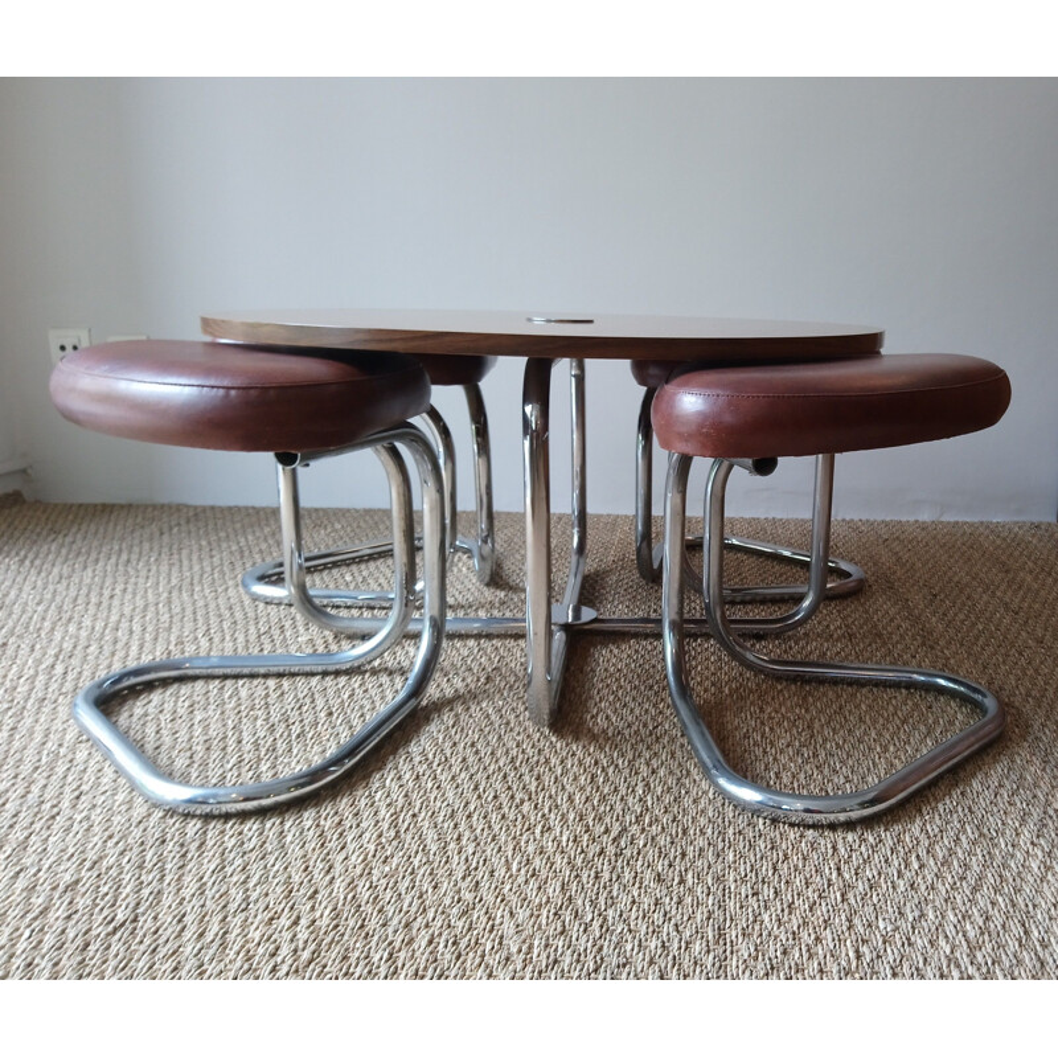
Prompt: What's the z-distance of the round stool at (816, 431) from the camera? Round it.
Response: 1.5 meters

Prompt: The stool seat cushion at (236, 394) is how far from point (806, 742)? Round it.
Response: 0.7 meters

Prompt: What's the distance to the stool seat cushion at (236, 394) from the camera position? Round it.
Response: 1.4 meters

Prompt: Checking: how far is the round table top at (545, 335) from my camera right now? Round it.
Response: 1.5 meters

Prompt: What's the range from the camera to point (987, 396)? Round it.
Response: 1.6 meters

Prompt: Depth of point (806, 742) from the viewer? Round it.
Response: 1.7 meters

